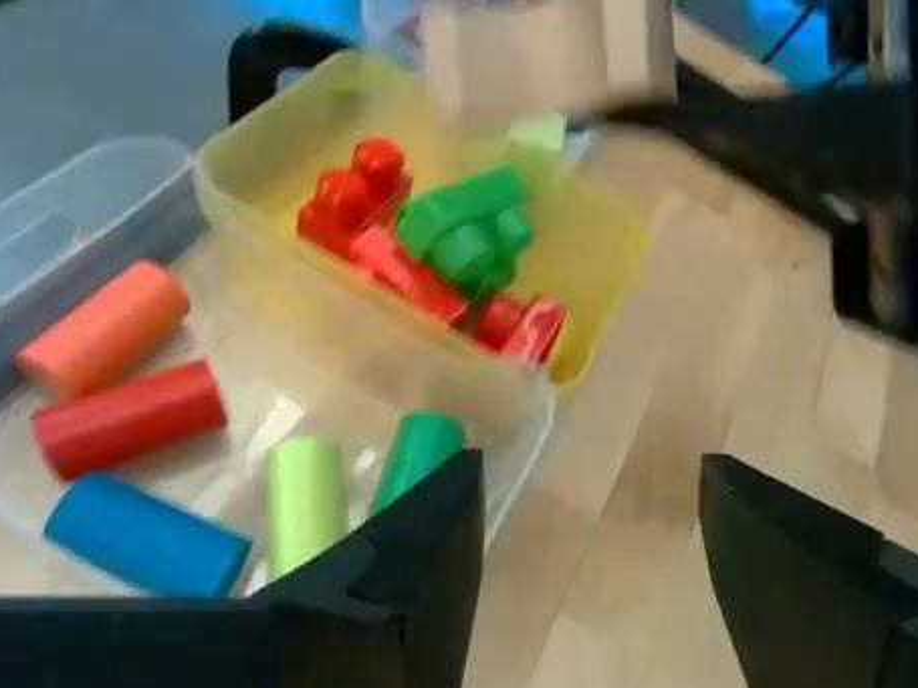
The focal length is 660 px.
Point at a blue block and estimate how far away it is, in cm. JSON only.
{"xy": [162, 547], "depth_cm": 22.3}
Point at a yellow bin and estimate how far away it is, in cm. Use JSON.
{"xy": [356, 99], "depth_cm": 34.9}
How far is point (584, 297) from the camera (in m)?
0.366
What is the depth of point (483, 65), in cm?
17.3
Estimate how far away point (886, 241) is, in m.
0.174
